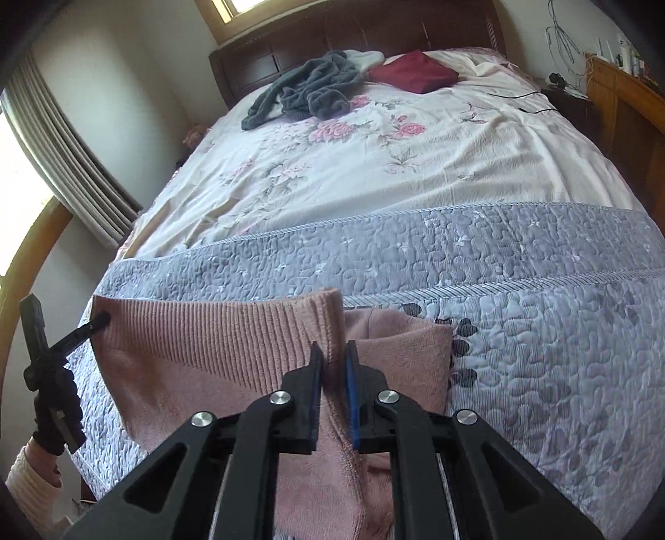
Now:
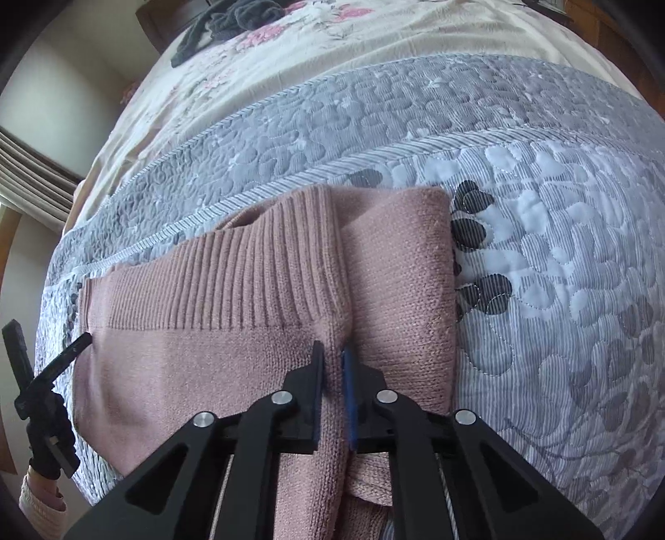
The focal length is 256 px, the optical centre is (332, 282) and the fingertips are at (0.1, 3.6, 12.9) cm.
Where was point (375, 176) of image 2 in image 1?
[417, 308]
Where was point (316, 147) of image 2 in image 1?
[384, 279]
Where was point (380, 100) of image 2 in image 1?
[426, 251]
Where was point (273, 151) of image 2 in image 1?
[353, 272]
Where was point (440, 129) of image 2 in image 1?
[458, 281]
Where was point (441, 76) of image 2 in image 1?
[467, 233]
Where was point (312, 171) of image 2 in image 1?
[380, 296]
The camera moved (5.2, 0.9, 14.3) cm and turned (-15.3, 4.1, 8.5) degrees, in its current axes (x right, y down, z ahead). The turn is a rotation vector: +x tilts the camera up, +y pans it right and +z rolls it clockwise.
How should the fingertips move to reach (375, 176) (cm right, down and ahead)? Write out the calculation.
In image 1: (417, 308)
Lens distortion: too large to triangulate
Depth by eye ~ 16.2 cm
Right of the camera ~ 2.9 cm
Down from the camera ~ -7.2 cm
Offset = (right, down, depth) - fingertips = (2.9, -7.2, 16.2) - (0.1, 3.6, 12.9) = (2.8, -10.8, 3.3) cm
Is that point where the fingertips would close? no
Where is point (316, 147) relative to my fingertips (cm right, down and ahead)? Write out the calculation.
In image 1: (384, 279)
Lens distortion: too large to triangulate
Depth by eye ~ 19.5 cm
Right of the camera ~ -1.4 cm
Down from the camera ~ -11.5 cm
Offset = (right, down, depth) - fingertips = (-1.4, -11.5, 19.5) - (0.1, 3.6, 12.9) = (-1.5, -15.1, 6.6) cm
Is that point where the fingertips would close? no
